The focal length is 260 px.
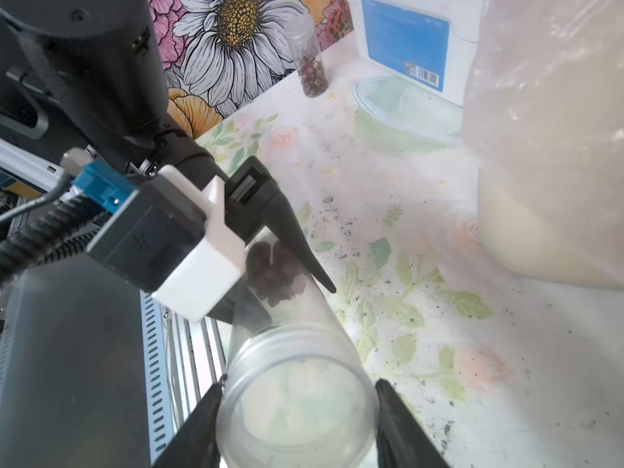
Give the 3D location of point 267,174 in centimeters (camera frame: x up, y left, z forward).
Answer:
(3.5, 3.0, 17.0)

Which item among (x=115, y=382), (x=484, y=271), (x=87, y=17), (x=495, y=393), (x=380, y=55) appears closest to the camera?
(x=87, y=17)

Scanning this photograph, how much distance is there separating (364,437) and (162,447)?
390 mm

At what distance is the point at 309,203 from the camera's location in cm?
44.4

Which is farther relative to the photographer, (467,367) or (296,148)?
(296,148)

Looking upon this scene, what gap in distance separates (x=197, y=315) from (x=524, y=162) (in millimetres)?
188

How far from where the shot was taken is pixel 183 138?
0.179 meters

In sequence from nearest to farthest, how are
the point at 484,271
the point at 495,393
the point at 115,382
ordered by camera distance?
1. the point at 495,393
2. the point at 484,271
3. the point at 115,382

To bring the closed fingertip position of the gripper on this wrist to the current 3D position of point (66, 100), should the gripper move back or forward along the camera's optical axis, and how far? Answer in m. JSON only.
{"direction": "forward", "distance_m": 0.028}

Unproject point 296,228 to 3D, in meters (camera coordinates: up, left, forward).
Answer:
(0.003, 0.011, 0.178)

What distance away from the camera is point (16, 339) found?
509mm

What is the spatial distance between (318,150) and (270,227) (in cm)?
35.0

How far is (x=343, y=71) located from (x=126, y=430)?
70.9cm

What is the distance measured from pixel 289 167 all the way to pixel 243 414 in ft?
1.461

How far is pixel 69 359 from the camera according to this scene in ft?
1.452

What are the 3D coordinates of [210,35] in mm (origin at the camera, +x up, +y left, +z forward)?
(379, 211, 539)

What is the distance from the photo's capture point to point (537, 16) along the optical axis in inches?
5.12

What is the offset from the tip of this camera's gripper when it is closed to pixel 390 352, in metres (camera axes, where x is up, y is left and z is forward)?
(-0.077, -0.098, 0.218)

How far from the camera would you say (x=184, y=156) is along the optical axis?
0.560 feet

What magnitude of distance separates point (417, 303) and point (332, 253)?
0.129m

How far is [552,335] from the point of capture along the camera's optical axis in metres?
0.280

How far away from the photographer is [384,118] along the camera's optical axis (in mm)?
478

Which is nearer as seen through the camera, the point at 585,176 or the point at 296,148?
the point at 585,176

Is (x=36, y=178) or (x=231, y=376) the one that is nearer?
(x=231, y=376)

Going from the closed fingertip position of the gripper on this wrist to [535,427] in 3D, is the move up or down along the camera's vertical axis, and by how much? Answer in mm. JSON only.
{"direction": "down", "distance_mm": 115}

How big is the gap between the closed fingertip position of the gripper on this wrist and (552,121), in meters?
0.165

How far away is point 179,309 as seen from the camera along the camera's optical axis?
0.094 m
